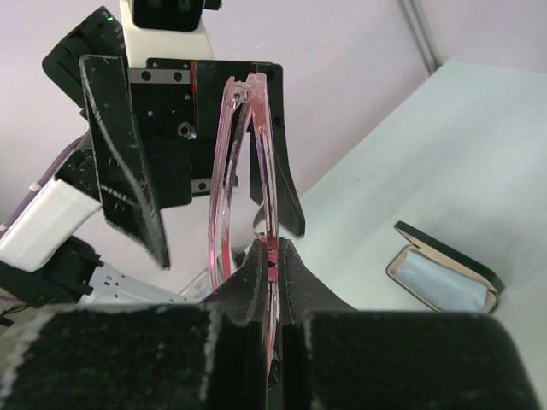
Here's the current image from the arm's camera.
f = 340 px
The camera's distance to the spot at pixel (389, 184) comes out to 701 millimeters.
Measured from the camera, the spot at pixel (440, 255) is 474 millimeters away.
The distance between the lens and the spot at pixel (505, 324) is 433 millimeters.
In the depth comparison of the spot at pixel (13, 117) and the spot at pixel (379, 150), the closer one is the spot at pixel (13, 117).
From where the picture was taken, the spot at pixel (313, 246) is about 732 millimeters away.
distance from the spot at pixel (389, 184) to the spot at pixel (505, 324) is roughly 342 millimeters
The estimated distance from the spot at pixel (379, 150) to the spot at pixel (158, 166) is 640 millimeters.
